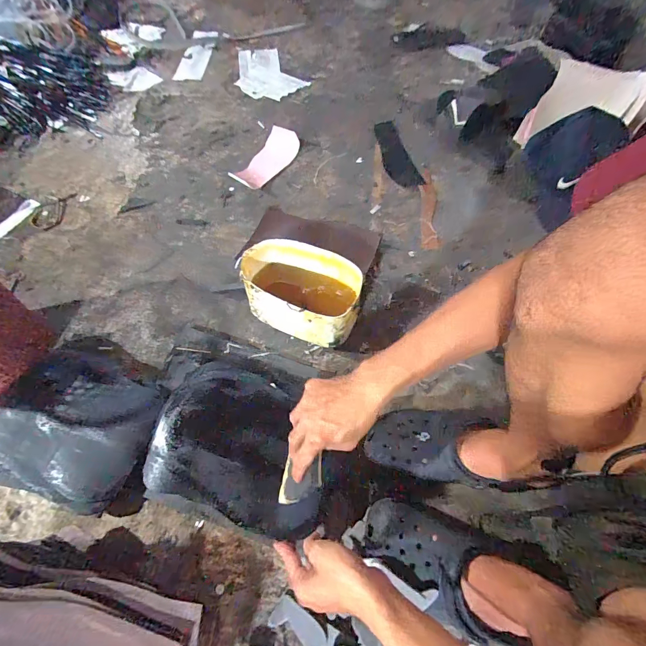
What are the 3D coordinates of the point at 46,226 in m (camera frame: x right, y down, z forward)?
(-0.619, -0.217, 0.780)

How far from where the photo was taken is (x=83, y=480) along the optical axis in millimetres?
504

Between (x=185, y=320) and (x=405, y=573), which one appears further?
(x=185, y=320)

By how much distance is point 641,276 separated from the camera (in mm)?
161

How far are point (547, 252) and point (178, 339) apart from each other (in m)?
0.60

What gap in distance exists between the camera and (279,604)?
1.532 feet

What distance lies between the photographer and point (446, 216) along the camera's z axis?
31.17 inches

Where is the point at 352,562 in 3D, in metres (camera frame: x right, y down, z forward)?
(0.031, 0.253, 0.368)

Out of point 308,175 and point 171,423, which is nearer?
point 171,423

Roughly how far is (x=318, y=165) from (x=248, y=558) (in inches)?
33.08

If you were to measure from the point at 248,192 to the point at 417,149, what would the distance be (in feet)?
1.53

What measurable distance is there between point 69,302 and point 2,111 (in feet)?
2.09

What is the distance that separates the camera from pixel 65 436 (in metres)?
0.54

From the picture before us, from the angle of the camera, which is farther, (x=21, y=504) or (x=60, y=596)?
(x=21, y=504)

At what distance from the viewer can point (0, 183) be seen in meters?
0.81

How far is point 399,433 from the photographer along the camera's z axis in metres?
0.53

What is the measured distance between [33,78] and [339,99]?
2.755ft

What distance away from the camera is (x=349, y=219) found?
82.0 cm

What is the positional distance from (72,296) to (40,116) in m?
0.58

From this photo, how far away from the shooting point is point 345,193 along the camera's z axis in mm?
830

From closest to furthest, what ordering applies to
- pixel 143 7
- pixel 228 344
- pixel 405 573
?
pixel 405 573 → pixel 228 344 → pixel 143 7

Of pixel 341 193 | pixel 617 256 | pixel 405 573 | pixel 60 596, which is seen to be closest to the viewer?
pixel 617 256

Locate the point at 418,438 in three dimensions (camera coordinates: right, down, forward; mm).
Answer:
(142, 172, 517)
